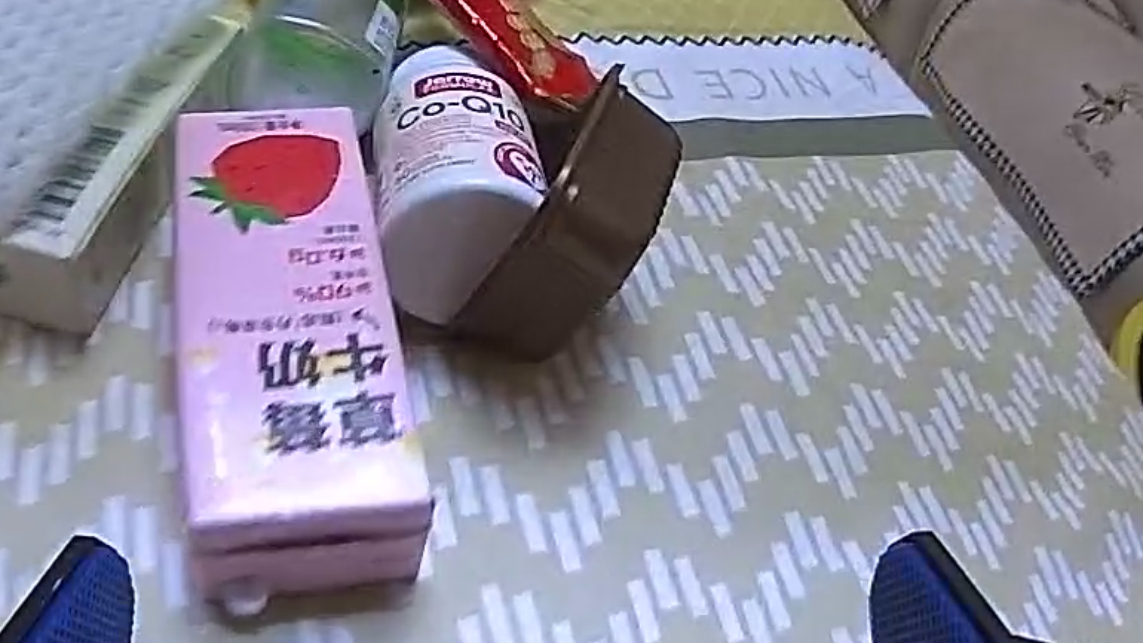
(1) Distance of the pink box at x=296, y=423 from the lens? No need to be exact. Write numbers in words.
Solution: Eighteen centimetres.
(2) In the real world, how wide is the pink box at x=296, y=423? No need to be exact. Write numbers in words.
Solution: Five centimetres.
